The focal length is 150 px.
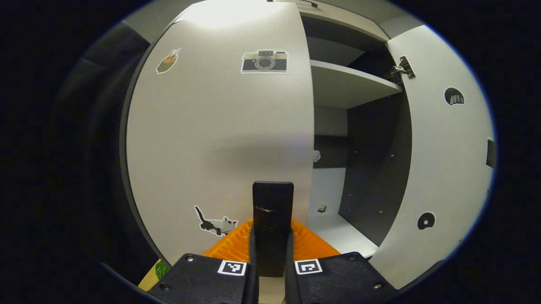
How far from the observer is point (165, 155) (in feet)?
0.494

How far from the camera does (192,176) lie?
15.6cm

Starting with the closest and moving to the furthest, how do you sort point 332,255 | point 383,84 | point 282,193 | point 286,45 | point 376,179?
1. point 332,255
2. point 282,193
3. point 286,45
4. point 383,84
5. point 376,179

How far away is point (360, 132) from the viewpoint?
454mm

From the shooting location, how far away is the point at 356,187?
0.472 m

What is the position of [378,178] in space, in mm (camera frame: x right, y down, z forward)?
(319, 88, 358)

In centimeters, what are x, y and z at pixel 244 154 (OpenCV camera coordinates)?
(-2.7, 0.3, 15.9)

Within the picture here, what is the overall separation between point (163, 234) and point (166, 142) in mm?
166

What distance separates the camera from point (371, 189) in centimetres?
38.4

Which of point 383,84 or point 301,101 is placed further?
point 383,84

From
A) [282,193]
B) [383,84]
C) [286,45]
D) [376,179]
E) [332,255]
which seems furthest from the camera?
[376,179]

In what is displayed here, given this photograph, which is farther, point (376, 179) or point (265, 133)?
point (376, 179)

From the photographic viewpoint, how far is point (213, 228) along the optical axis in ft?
0.534

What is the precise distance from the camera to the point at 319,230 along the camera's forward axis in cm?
41.7

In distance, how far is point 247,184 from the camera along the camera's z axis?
161mm

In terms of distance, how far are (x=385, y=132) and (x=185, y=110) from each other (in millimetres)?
455

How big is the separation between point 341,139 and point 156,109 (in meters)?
0.572

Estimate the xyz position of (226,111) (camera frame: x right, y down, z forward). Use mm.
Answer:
(-47, -51, 154)

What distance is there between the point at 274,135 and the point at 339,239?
0.418 metres

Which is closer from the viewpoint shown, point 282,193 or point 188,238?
point 282,193

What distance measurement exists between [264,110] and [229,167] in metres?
0.080

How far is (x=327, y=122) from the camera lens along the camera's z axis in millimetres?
525

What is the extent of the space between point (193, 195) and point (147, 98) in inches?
6.29
